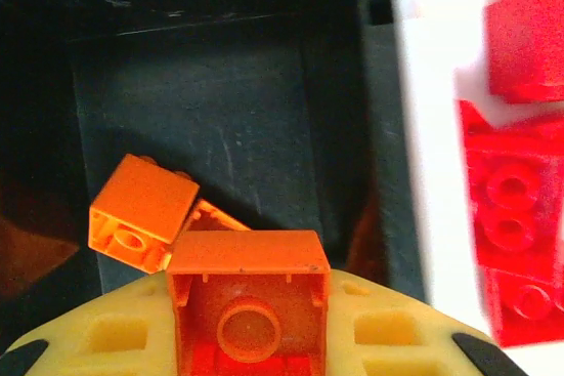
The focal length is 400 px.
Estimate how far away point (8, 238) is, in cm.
11.2
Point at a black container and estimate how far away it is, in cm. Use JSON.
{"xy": [221, 47], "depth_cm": 16.9}
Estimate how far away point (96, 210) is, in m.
0.141
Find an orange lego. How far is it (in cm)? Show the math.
Pixel: (249, 289)
Endpoints: (174, 310), (327, 310)
Size in pixels = 327 - 174 = 153 px
Real size ≈ 2.8 cm
Depth = focal length · real size / size in pixels = 400 · 2.8 / 153 = 7.3 cm
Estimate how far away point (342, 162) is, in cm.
12.9
